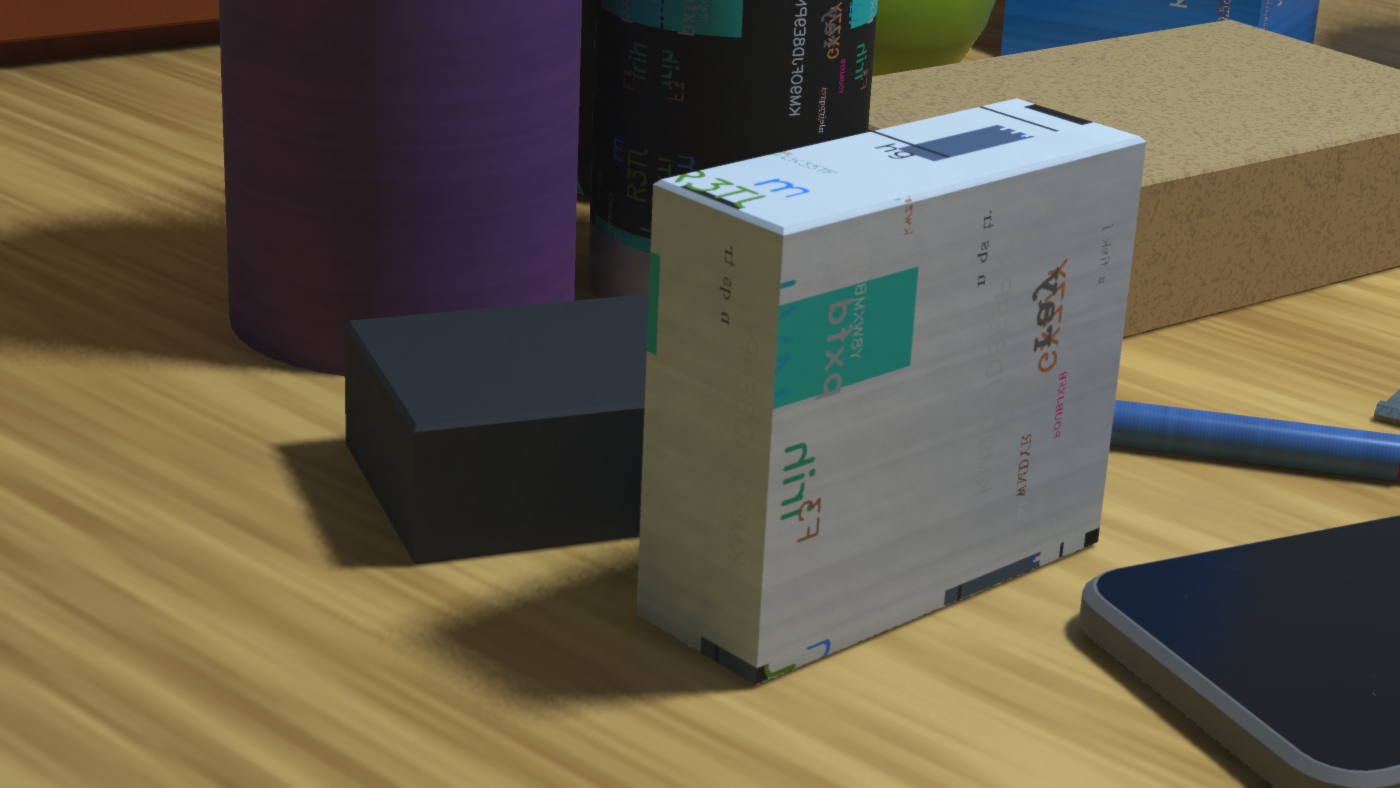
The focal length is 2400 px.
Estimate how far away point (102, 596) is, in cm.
37.8
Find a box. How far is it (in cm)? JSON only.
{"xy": [879, 376], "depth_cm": 35.6}
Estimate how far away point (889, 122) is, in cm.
52.0
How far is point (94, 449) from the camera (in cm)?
42.9
